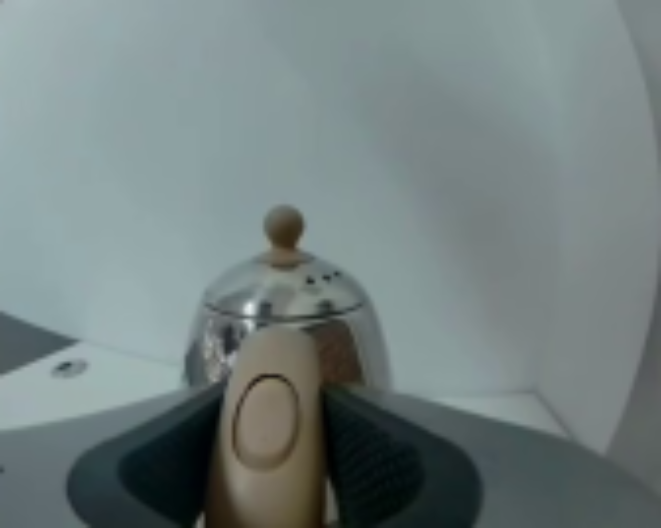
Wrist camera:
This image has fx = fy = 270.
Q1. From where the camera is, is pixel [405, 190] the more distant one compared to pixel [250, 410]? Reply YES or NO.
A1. YES

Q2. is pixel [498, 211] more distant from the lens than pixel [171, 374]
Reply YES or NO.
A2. NO

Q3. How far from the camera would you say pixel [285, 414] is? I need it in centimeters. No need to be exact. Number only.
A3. 9

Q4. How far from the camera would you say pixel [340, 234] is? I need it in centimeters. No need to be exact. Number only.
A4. 34

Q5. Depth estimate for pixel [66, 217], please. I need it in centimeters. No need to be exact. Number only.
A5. 38

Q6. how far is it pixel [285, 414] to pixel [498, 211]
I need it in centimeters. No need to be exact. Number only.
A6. 33

